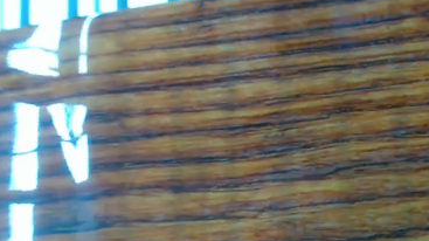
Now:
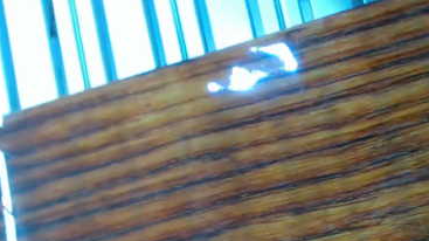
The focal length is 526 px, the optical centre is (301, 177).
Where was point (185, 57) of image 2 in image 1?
[97, 11]
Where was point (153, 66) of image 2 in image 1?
[67, 15]
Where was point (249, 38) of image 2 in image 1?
[164, 0]
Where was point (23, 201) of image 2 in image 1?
out of view
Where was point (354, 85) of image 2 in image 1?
[259, 68]
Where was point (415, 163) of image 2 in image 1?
[305, 159]
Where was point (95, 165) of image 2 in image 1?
out of view
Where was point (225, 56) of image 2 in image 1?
[134, 16]
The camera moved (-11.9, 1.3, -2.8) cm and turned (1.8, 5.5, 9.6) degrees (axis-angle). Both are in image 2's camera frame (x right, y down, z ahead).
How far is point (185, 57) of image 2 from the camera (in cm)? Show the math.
In image 1: (97, 11)
Lens distortion: small
Corrected for the turn = (97, 11) rotated by (-1.8, -5.5, -9.6) degrees = (14, 64)
Shift in x = 14 - 185 = -171 px
Pixels from centre = 14 - 301 = -287 px
Depth = (focal length * move right - pixels from centre * move ahead) / shift = (526 * (-11.9) - (-287) * (-2.8)) / (-171) = (-6259.4 - 803.6) / (-171) = -7063 / (-171) = 41.3 cm
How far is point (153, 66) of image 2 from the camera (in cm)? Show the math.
In image 1: (67, 15)
Lens distortion: small
Corrected for the turn = (67, 15) rotated by (-1.8, -5.5, -9.6) degrees = (-18, 72)
Shift in x = -18 - 153 = -171 px
Pixels from centre = -18 - 301 = -319 px
Depth = (focal length * move right - pixels from centre * move ahead) / shift = (526 * (-11.9) - (-319) * (-2.8)) / (-171) = (-6259.4 - 893.2) / (-171) = -7152.6 / (-171) = 41.8 cm
